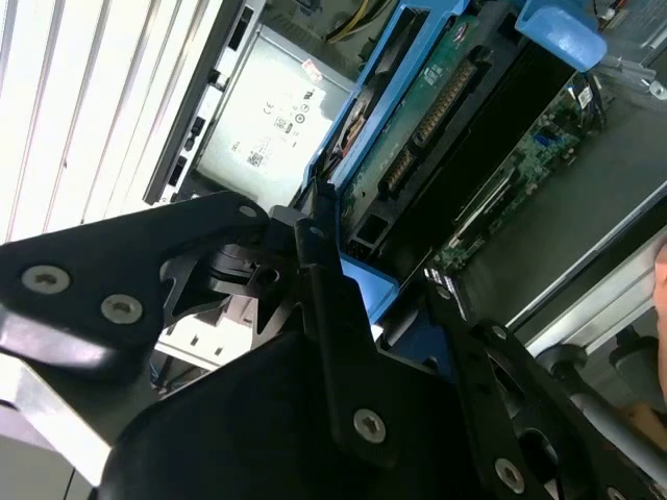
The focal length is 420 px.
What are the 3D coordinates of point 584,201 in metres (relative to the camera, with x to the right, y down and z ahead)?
(0.240, -0.044, 0.390)

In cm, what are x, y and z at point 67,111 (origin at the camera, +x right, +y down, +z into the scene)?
(-29.4, -15.1, 45.5)

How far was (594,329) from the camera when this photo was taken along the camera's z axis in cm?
61.5

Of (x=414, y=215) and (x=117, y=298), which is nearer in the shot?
(x=117, y=298)

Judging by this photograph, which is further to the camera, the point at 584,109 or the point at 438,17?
the point at 584,109

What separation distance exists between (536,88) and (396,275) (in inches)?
2.53

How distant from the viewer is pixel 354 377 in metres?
0.07

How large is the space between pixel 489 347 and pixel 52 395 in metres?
0.10

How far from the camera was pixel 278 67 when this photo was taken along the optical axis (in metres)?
0.28

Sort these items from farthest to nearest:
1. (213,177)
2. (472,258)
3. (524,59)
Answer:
(472,258) → (213,177) → (524,59)

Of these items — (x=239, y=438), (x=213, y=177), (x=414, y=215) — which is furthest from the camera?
(x=213, y=177)

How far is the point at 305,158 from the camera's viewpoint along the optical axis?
31.4 cm

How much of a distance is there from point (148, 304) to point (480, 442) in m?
0.06

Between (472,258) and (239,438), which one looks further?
(472,258)

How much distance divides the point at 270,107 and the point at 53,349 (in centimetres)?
25.8

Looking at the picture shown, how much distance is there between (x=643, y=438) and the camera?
0.56 m

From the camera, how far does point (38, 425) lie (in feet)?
0.21

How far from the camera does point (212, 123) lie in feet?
0.97

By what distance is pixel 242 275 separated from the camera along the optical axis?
109 millimetres

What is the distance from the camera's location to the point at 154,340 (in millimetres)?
66

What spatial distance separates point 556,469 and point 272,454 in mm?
65

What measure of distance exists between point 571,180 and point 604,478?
16.33 inches

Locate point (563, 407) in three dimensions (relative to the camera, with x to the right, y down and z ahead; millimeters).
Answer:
(55, 38, 97)
